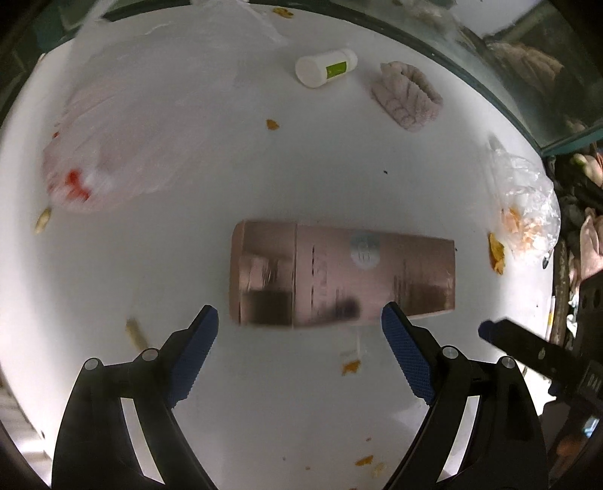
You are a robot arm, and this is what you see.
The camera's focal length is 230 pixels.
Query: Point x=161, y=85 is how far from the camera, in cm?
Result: Looks like 15.0 cm.
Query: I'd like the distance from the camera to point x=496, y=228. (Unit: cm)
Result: Close to 23.1 cm.
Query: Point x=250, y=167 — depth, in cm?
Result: About 16.1 cm.
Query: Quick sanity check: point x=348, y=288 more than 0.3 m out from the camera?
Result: No.
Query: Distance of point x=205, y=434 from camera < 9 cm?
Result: No.
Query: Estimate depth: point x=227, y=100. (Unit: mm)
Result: It's roughly 163 mm from the lens.
